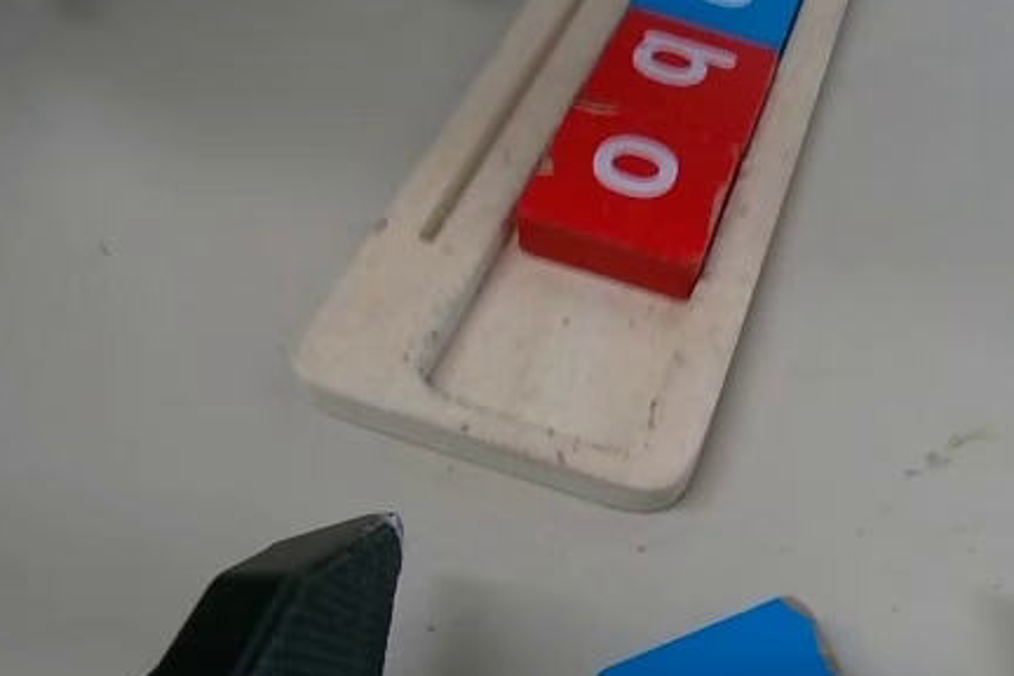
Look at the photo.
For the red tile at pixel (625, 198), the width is 1.3 inches.
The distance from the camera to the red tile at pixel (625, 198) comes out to 6.2 inches.
